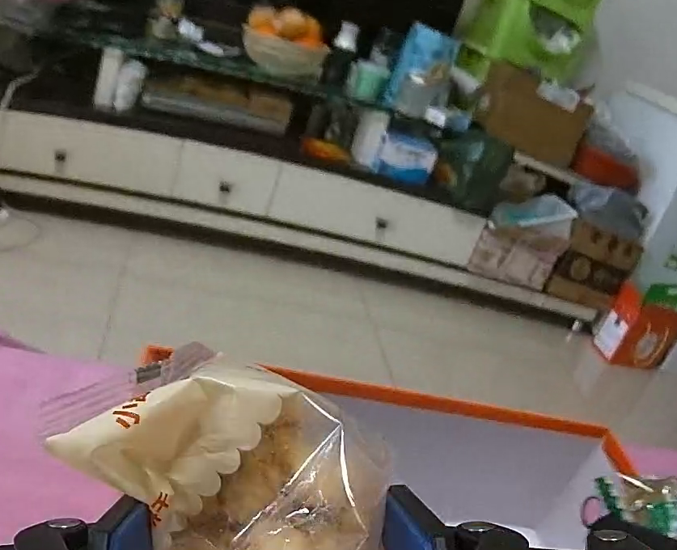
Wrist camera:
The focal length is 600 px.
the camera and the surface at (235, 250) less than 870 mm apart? No.
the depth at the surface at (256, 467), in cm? Depth: 13.7 cm.
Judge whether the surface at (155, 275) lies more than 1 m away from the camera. Yes.
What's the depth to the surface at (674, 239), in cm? I'd say 173.1 cm.
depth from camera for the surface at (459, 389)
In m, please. Its depth is about 1.350 m.
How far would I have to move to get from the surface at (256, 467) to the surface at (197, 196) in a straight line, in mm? It's about 1348 mm.
